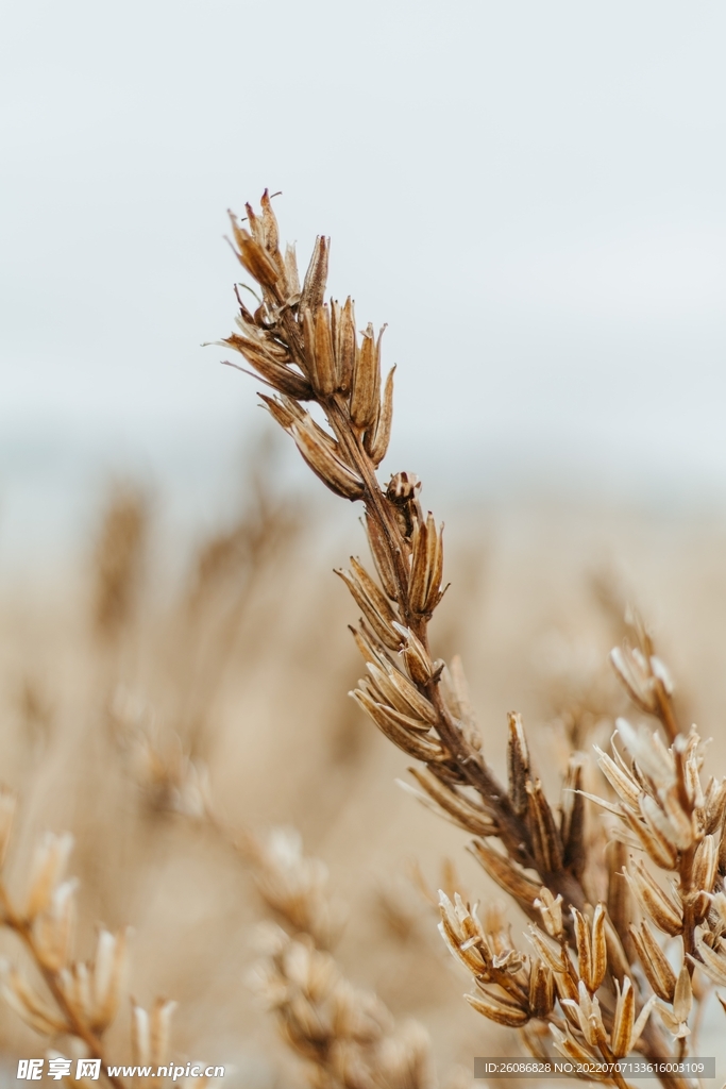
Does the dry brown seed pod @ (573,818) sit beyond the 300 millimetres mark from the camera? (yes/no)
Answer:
no
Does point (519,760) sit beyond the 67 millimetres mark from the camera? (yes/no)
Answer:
yes
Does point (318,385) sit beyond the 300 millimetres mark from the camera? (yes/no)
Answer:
no
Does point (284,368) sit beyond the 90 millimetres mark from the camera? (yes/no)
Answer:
yes
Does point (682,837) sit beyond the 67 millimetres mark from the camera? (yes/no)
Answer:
yes
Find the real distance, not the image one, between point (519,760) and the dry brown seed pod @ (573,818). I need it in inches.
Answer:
about 0.7 inches
